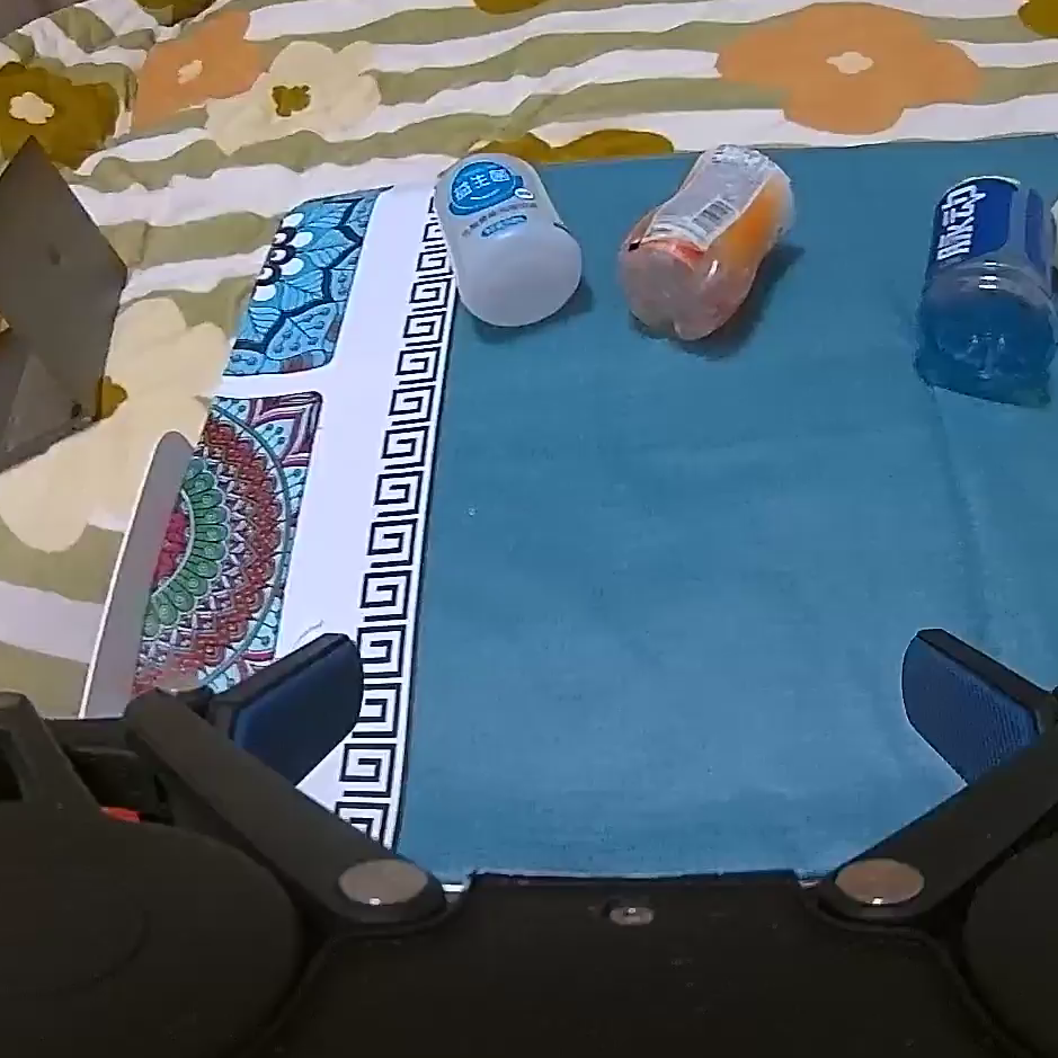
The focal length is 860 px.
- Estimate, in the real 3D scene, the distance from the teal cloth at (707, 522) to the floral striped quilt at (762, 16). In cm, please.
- 80 cm.
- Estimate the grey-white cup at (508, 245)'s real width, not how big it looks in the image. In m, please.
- 0.05 m.
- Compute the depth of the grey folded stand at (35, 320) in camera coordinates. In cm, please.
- 62 cm.
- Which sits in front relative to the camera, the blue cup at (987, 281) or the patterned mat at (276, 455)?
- The blue cup.
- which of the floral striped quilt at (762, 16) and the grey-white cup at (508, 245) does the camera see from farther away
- The floral striped quilt.
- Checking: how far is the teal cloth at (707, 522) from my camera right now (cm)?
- 35 cm.
